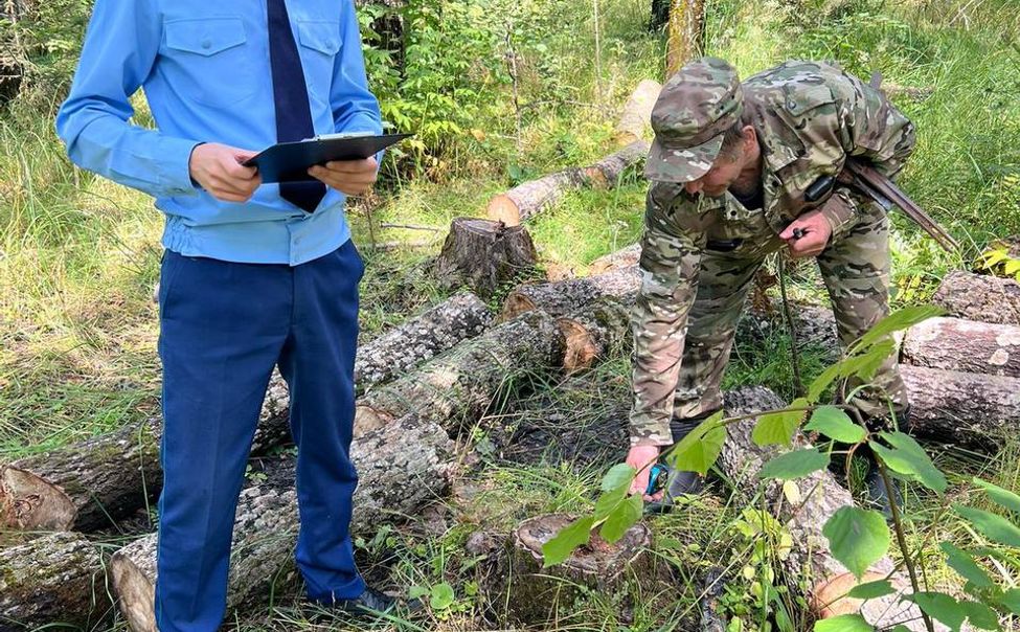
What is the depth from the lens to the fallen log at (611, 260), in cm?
491.4
